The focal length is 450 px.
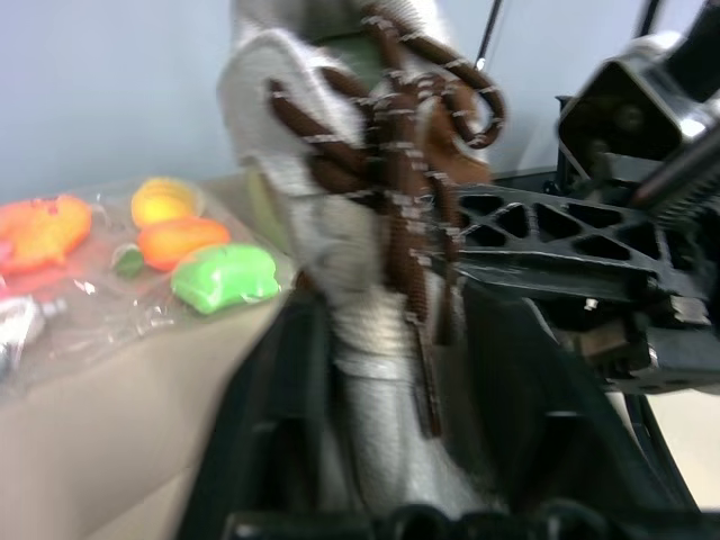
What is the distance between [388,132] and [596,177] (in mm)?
81

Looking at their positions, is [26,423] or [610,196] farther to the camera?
[26,423]

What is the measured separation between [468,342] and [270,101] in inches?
2.32

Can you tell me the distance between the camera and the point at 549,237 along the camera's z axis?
0.110m

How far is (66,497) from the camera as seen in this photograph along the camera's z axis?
10.28 inches

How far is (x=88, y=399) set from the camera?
314 millimetres

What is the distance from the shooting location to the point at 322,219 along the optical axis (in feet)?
0.270

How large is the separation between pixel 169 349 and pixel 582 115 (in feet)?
1.109

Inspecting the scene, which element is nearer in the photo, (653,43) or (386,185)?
(386,185)

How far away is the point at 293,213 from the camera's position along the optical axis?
0.084m

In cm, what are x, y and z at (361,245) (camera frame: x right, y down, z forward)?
(0.1, -0.5, 8.1)

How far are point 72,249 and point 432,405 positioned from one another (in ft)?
1.461

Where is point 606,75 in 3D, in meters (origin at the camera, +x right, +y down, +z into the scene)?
(0.086, -0.068, 0.149)

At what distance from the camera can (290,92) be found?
7.9 cm

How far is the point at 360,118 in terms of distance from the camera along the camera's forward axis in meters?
0.081

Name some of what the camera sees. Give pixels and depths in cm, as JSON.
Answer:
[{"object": "shoe", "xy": [361, 281], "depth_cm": 8.1}]

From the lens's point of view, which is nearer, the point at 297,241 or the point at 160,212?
the point at 297,241

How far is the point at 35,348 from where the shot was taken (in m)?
0.321
